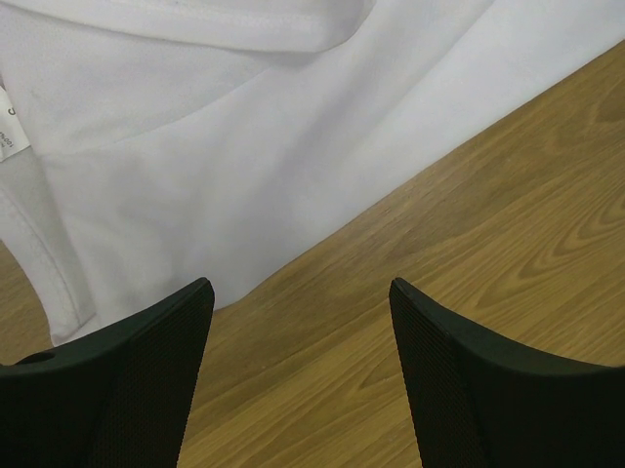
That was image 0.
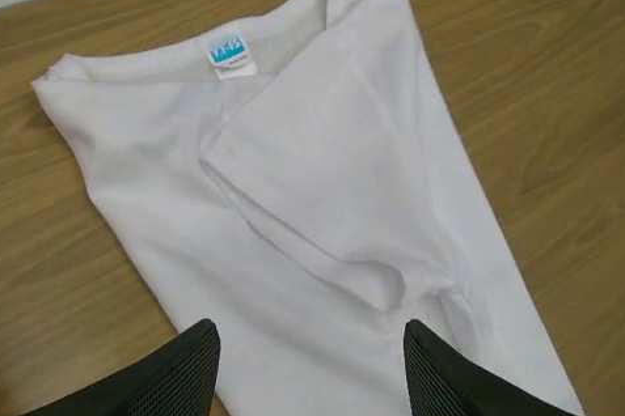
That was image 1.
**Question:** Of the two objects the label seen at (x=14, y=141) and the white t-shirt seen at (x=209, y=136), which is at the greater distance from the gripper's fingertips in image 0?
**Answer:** The label.

